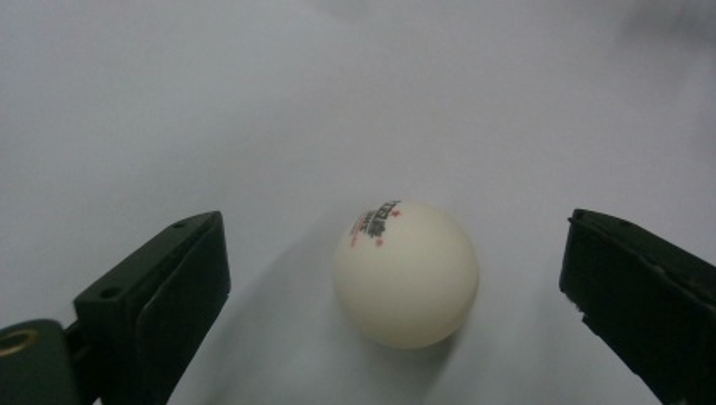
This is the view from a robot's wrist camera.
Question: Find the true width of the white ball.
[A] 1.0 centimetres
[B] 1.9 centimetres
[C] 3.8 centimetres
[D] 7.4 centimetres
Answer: [C]

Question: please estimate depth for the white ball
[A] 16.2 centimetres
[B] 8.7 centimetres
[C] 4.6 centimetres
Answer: [B]

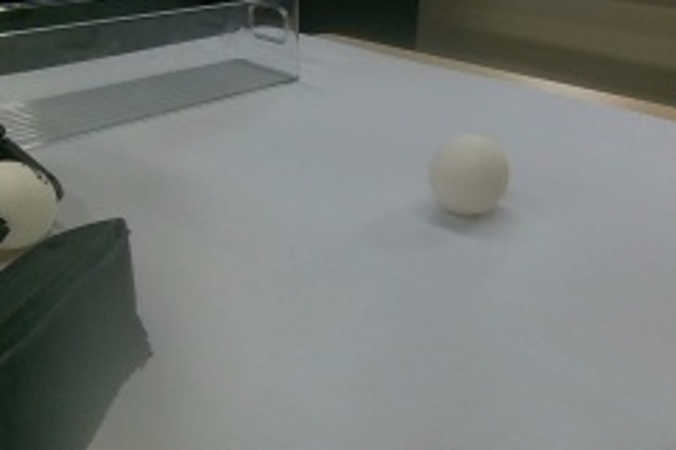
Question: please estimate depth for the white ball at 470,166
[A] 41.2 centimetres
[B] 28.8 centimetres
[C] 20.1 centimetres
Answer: [B]

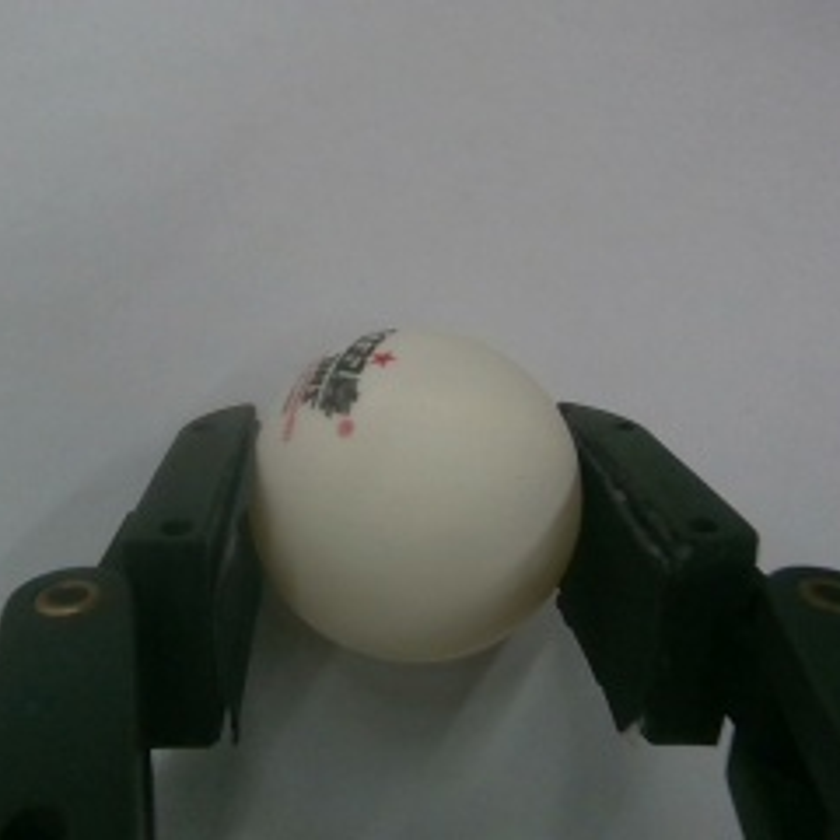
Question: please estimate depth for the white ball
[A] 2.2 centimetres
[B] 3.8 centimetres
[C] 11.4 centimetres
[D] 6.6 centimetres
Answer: [D]

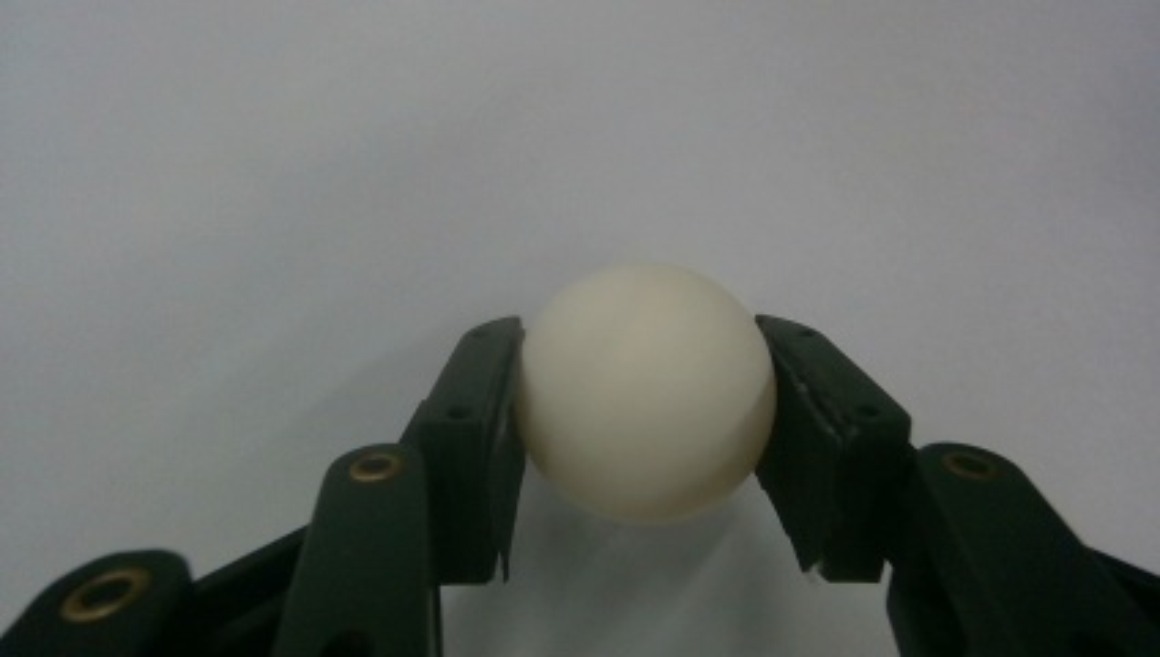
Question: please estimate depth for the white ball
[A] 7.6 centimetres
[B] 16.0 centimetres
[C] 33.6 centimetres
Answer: [A]

